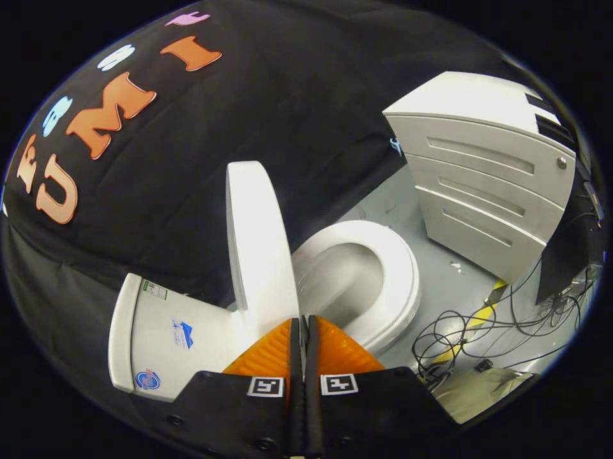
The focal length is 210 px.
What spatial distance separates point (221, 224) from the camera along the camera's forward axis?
0.940 m

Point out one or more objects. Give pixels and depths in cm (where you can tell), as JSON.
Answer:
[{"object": "open bowl", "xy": [344, 280]}, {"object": "toilet seat", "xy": [393, 268], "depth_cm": 37.2}, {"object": "grey floor", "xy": [450, 280], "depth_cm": 61.1}, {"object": "white tank", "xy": [169, 338], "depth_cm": 31.8}, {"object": "toilet lid", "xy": [258, 248], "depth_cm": 14.6}, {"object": "white drawer cabinet", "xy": [482, 191]}]

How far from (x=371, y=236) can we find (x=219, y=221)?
2.401 ft

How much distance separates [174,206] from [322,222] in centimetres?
79.4

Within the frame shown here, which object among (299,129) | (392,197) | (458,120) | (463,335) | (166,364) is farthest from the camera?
(392,197)

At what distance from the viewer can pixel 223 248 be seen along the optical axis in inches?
40.35

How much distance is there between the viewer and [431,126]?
27.0 centimetres

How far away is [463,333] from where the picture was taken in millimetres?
449

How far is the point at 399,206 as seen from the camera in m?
0.991

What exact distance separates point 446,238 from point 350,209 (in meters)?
0.655

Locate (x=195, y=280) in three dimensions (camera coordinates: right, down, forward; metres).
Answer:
(-0.645, 0.331, 1.057)

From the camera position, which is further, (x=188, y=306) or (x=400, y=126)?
(x=188, y=306)

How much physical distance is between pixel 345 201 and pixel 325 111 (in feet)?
1.932

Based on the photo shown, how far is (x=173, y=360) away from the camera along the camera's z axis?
27.3 centimetres

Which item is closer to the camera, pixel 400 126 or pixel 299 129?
pixel 400 126

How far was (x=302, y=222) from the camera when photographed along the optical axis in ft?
3.757

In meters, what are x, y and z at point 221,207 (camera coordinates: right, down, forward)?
(-0.387, -0.118, 0.895)

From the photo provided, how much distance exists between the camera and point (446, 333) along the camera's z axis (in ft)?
1.614
